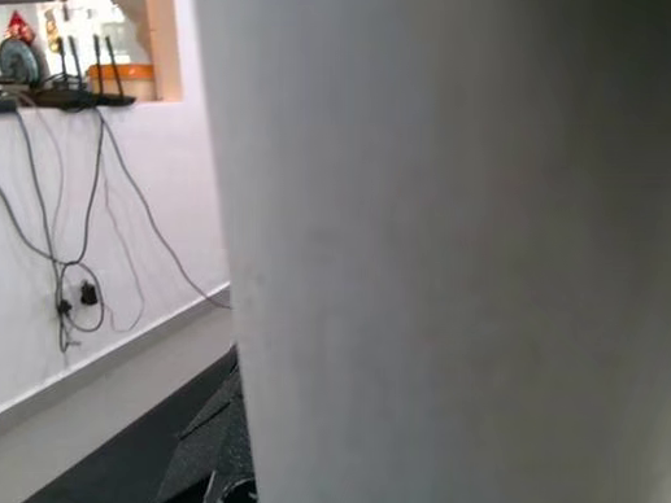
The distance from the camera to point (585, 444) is 2.1 inches.
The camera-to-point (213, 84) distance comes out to 2.1 inches.
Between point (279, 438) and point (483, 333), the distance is 1.1 inches.
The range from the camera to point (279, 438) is 2.4 inches.
